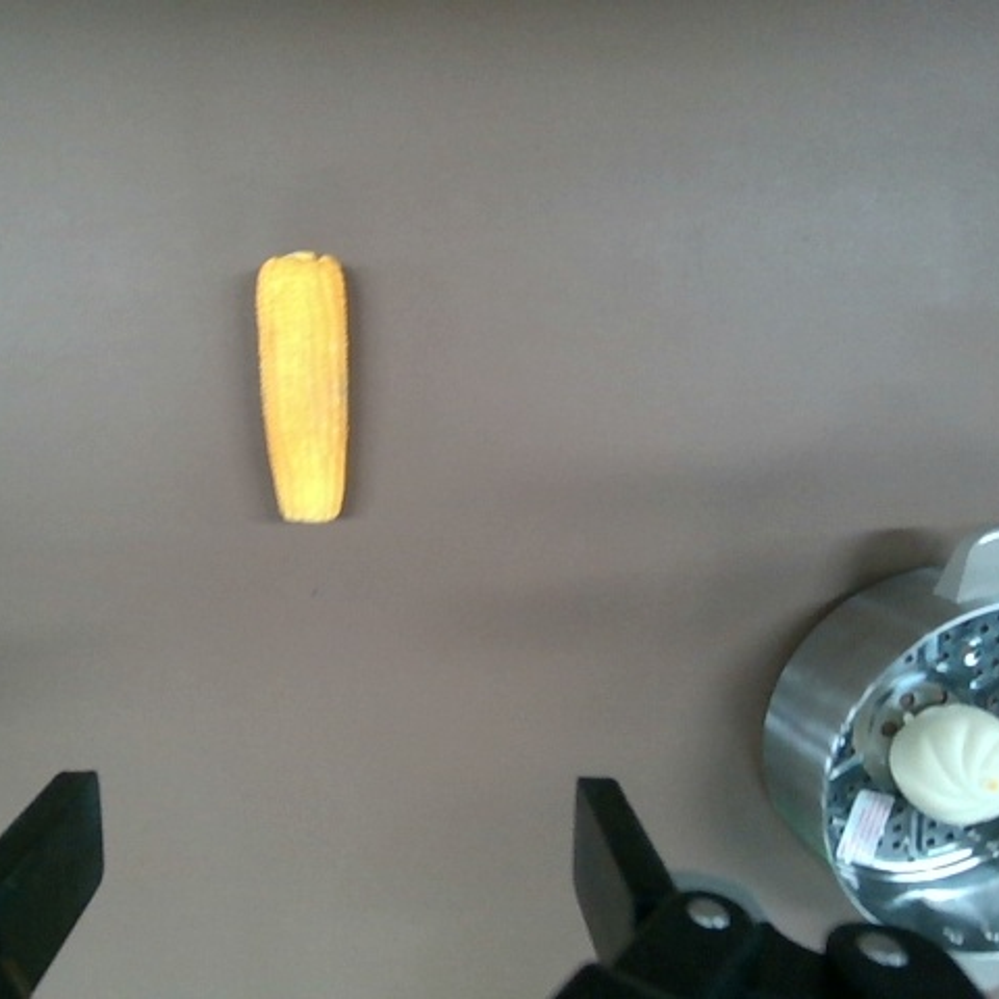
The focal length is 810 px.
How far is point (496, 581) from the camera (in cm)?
52.5
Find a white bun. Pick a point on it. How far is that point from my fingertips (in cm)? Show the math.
Where the fingertips would meet: at (345, 796), depth ~ 16.4 cm
White bun: at (956, 758), depth ~ 51.5 cm
Ahead = object depth - fingertip depth = 51.5 - 16.4 = 35.1 cm
Right of the fingertips ~ 37.1 cm
Down from the fingertips ~ 10.6 cm
Straight-line distance = sqrt(ahead**2 + right**2 + down**2) = sqrt(35.1**2 + 37.1**2 + 10.6**2) = 52.2 cm
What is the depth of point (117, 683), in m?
0.52
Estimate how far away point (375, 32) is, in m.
0.46
